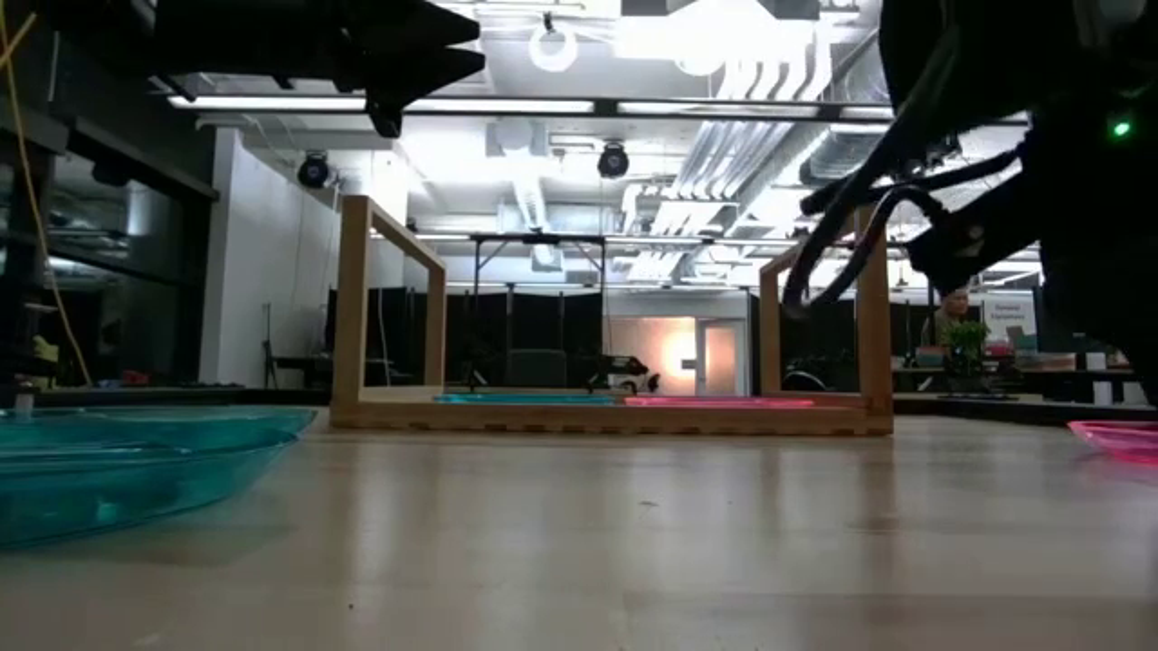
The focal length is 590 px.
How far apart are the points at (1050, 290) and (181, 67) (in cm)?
50.3
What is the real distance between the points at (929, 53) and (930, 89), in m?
0.012
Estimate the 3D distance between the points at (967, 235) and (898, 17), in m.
0.098
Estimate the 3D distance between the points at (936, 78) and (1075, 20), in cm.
3.7
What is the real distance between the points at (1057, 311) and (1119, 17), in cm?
9.5
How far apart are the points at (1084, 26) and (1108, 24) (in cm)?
1.7
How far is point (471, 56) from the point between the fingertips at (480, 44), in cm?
1.7
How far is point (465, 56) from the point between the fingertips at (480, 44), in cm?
1.9
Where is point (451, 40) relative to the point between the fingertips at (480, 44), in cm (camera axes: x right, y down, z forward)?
-1.6, 0.7, -2.0
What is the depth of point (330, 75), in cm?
41.1
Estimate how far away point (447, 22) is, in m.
0.392
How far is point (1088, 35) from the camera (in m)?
0.183
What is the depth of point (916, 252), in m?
0.264
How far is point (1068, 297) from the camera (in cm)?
19.2
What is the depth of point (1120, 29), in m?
0.194
